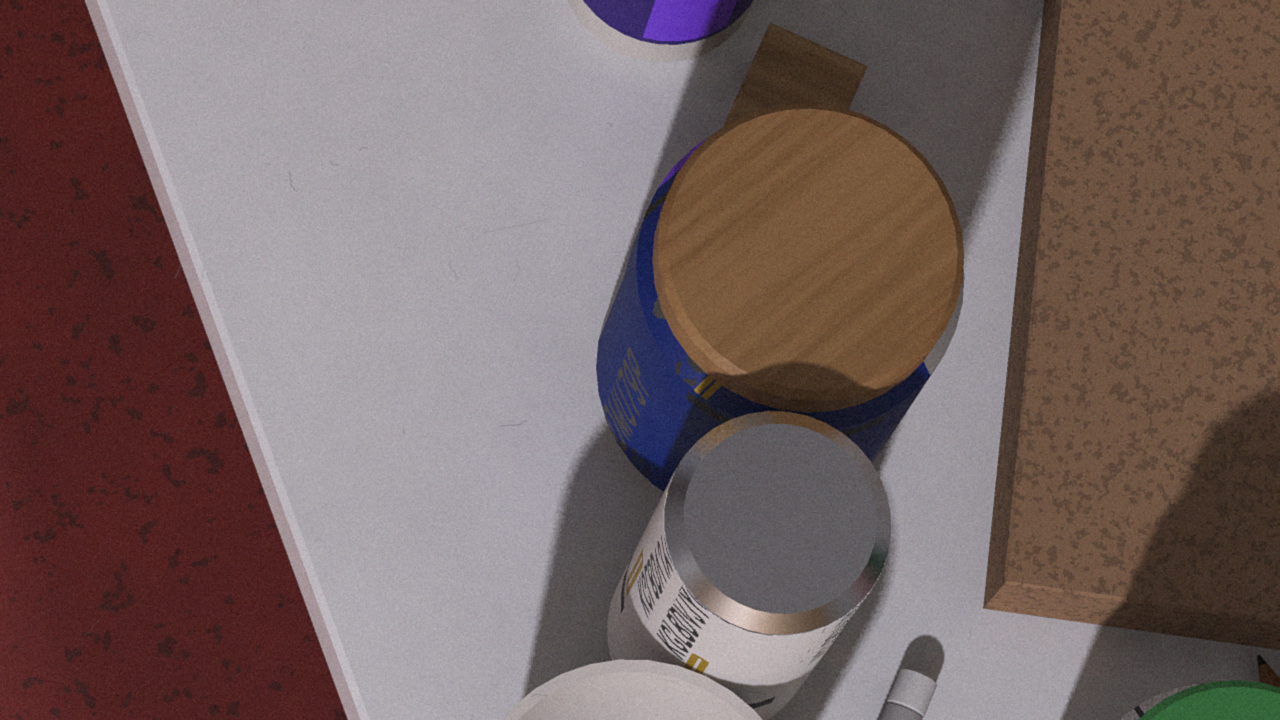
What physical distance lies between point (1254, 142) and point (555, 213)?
0.600 ft

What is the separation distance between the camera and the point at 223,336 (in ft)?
4.163

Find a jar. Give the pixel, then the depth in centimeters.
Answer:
(782, 286), 116.2 centimeters

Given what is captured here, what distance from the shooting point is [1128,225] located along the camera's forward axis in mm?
1270

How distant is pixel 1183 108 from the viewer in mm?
1280

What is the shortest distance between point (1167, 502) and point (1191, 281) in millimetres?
59

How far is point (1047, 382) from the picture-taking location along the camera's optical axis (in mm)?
1256

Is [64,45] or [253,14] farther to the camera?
[64,45]

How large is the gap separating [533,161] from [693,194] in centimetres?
13.0

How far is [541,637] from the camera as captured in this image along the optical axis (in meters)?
1.256

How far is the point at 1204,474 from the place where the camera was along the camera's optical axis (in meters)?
1.255

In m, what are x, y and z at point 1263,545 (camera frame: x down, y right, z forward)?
(0.047, 0.159, 1.251)

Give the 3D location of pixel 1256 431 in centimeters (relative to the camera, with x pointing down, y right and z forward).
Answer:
(1.8, 15.8, 125.9)

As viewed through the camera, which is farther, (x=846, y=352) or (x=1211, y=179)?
(x=1211, y=179)

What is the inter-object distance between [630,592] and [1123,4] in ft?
0.704

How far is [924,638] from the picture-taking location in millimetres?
1267

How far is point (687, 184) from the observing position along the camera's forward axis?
116.6 cm

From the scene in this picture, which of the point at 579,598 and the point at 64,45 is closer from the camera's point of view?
the point at 579,598
